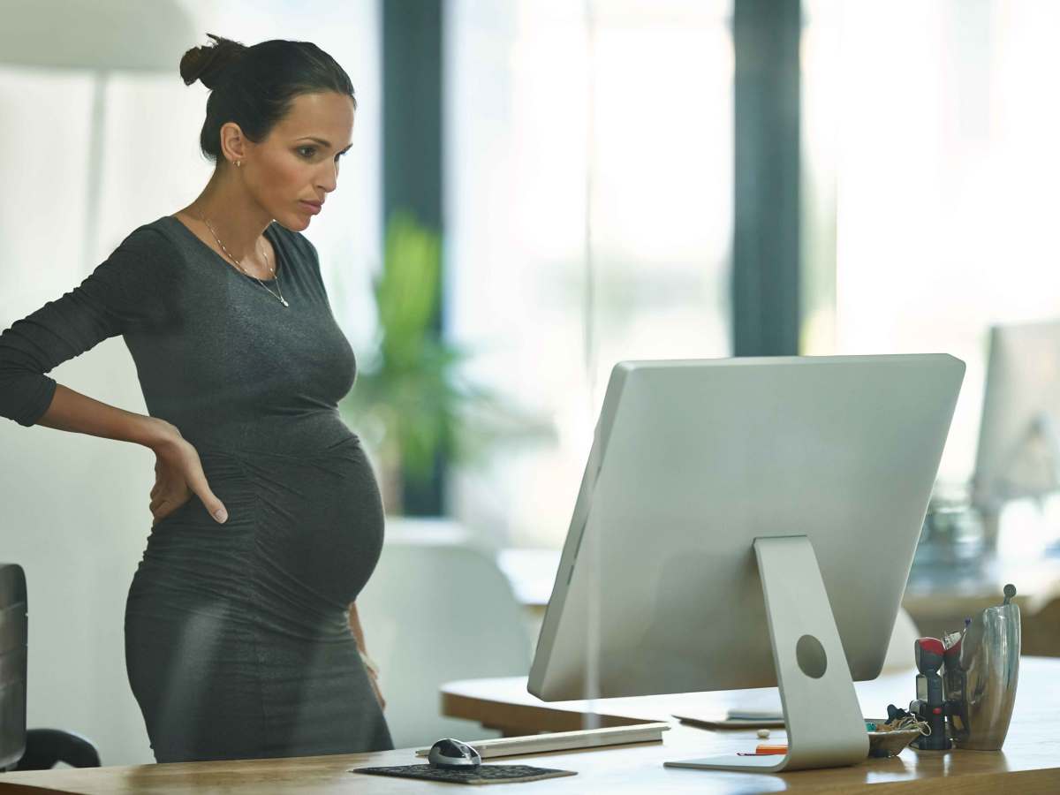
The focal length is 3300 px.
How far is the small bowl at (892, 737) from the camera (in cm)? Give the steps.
Edges: (869, 740), (922, 731)
True size parallel to the image plane ≈ 6.6 cm
Apparent size = √((922 - 869)² + (740 - 731)²) = 54 px
Distance = focal length × true size / apparent size = 3300 × 6.6 / 54 = 403.3 cm
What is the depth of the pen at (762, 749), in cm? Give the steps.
Edges: (738, 752), (787, 751)
True size parallel to the image plane ≈ 6.1 cm
Apparent size = √((787 - 738)² + (752 - 751)²) = 49 px
Distance = focal length × true size / apparent size = 3300 × 6.1 / 49 = 410.8 cm
